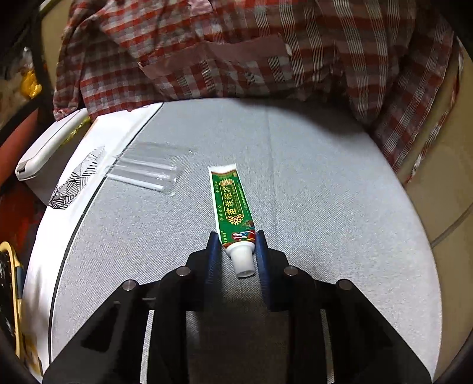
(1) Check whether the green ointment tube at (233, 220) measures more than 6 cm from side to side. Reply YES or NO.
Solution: NO.
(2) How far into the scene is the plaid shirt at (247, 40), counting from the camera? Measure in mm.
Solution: About 187 mm.
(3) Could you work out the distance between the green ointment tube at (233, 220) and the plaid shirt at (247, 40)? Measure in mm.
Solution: About 240 mm.
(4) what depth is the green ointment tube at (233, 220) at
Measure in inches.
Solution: About 5.5 in.
